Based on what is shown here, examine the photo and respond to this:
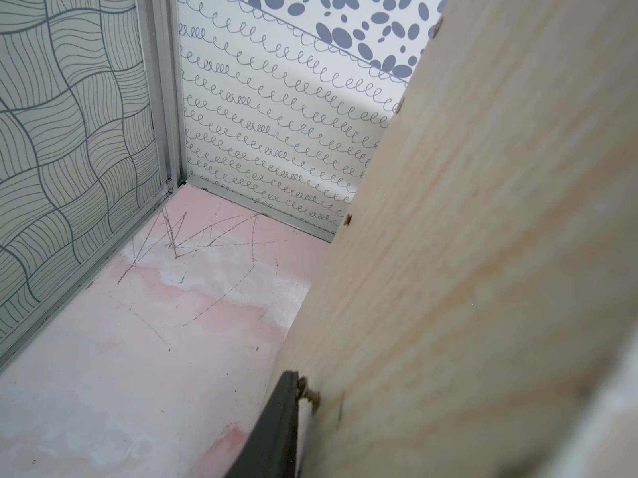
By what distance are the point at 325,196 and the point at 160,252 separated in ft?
0.855

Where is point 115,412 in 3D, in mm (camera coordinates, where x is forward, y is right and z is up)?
(272, -194, -156)

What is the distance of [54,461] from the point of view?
243 mm

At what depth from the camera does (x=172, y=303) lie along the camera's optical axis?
1.133 ft

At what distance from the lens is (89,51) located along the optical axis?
28.8 centimetres

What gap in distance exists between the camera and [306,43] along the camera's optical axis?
327 millimetres

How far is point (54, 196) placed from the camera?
12.28 inches

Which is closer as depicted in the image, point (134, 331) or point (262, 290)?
point (134, 331)

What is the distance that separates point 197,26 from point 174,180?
23.3 centimetres

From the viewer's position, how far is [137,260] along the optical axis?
0.365m

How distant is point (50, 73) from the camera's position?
0.261m

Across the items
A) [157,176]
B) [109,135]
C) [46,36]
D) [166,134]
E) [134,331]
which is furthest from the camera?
[157,176]

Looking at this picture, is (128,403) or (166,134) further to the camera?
(166,134)

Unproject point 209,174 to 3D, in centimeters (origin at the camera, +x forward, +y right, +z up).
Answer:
(50.0, -19.8, 11.1)

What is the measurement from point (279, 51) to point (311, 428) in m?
0.379

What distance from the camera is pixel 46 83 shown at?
26.1 centimetres

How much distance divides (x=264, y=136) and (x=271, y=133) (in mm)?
13

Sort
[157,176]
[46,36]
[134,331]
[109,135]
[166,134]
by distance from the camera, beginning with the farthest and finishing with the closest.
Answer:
[157,176], [166,134], [109,135], [134,331], [46,36]

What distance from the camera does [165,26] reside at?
0.333 metres

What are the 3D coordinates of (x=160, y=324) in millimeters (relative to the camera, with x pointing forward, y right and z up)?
(328, -185, -93)

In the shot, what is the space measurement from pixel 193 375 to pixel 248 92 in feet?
1.141

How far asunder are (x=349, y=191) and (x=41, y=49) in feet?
1.211

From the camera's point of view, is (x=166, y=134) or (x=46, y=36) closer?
(x=46, y=36)
